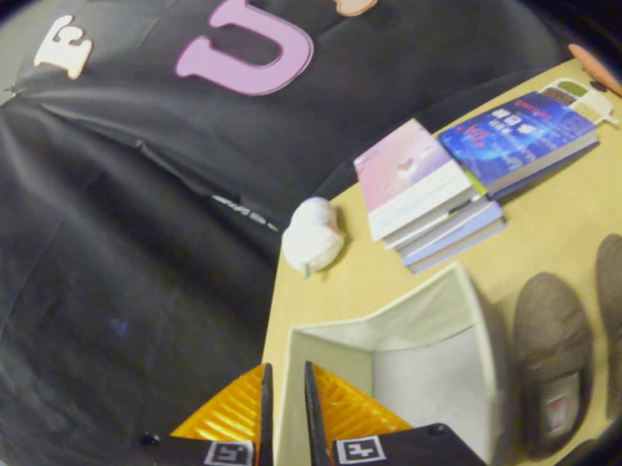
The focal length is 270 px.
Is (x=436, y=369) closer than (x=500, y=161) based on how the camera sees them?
Yes

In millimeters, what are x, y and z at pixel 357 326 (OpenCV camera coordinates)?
(47, 104, 254)

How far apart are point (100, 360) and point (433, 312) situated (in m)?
0.70

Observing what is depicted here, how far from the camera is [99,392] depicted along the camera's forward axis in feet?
1.29

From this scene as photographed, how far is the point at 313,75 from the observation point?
61.3 cm

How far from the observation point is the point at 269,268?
896 millimetres

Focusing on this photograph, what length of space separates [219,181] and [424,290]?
0.82m

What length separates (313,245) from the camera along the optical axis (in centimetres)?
56.1

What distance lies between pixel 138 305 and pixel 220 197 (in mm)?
491

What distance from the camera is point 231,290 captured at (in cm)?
77.9

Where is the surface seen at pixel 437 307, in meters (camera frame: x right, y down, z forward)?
(0.120, 0.076, 0.229)

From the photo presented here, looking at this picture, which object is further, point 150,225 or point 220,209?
point 220,209

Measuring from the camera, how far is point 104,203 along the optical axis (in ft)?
2.04

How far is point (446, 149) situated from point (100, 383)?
0.93 meters

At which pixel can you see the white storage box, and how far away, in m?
(415,352), 0.315 m

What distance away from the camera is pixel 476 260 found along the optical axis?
1.143 ft

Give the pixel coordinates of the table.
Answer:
(583, 210)

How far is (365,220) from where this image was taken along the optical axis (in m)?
0.60
